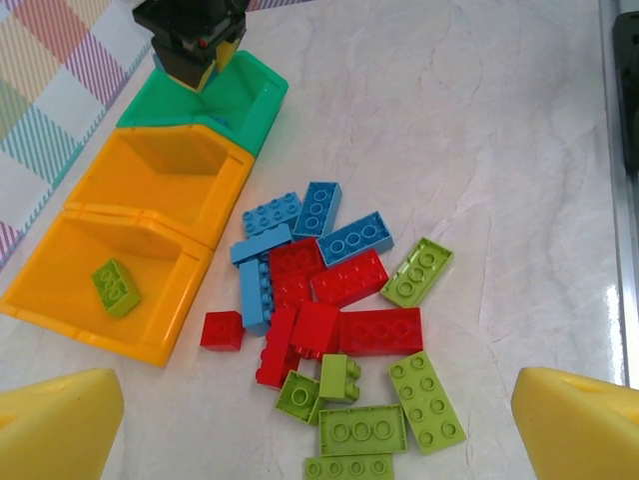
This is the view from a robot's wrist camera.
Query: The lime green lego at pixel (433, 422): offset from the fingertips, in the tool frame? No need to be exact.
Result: Move 8 centimetres to the right, 16 centimetres down and 12 centimetres forward.
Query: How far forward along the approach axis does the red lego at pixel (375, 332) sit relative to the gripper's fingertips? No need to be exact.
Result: That'd be 18 centimetres.
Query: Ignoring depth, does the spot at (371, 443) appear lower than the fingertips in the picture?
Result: Yes.
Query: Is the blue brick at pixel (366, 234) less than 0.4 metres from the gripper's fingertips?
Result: Yes
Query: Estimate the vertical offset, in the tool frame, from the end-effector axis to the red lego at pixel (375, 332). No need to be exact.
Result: In the gripper frame, the vertical correction needed to align with the red lego at pixel (375, 332) is 13 centimetres down.
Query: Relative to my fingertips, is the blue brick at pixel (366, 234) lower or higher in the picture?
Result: In the picture, the blue brick at pixel (366, 234) appears higher than the fingertips.
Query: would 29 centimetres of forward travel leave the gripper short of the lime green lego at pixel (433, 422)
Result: No
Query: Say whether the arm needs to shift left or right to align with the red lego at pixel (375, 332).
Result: Right, that's it.
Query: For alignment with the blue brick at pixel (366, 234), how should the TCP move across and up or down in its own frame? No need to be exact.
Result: To center the blue brick at pixel (366, 234) on the tool axis, the gripper moves 5 centimetres to the right and 8 centimetres down.
